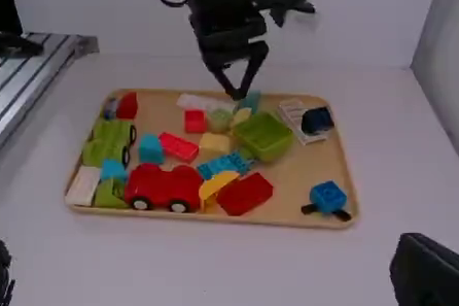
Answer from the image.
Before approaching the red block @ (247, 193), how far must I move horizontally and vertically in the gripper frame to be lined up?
right by 2.3 inches and down by 9.5 inches
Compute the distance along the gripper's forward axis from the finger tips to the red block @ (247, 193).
13.4 inches
